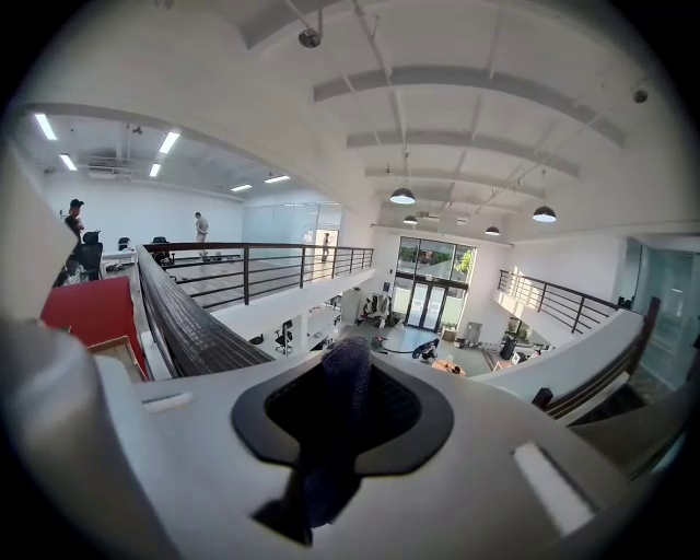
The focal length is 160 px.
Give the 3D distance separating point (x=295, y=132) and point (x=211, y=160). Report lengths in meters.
4.12 m
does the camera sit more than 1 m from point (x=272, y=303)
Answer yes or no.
Yes
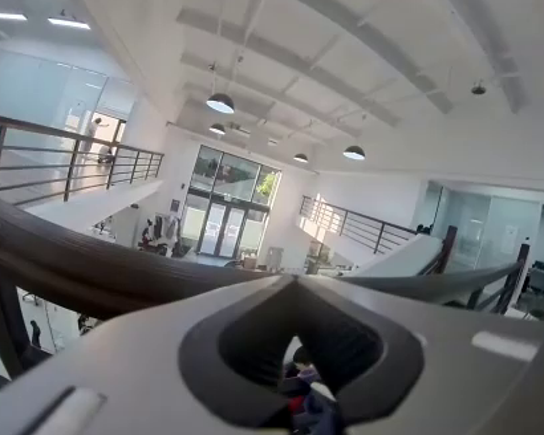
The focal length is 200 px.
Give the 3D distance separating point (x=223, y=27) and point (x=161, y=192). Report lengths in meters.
5.48 m
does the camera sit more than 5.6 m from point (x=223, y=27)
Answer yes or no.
No
